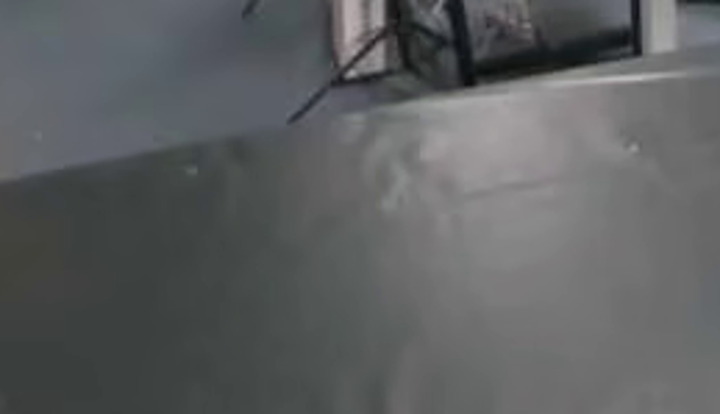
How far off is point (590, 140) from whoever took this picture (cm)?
About 56.1 centimetres

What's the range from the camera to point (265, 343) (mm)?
About 462 millimetres

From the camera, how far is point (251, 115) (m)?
About 2.731 metres

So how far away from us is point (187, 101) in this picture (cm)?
About 293.3 centimetres

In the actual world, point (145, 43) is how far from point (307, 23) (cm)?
About 58.9 centimetres

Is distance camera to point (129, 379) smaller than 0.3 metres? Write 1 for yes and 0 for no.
0

